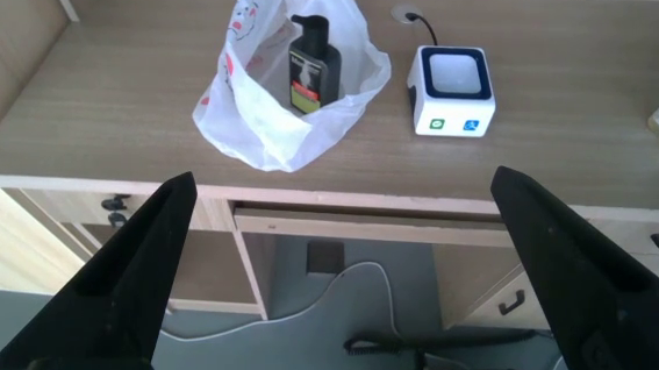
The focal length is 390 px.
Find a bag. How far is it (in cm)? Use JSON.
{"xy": [277, 139], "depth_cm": 42.2}
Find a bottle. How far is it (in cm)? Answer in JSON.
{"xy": [313, 54], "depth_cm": 44.4}
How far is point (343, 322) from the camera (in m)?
1.053
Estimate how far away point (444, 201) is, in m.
0.458
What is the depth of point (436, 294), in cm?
109.4
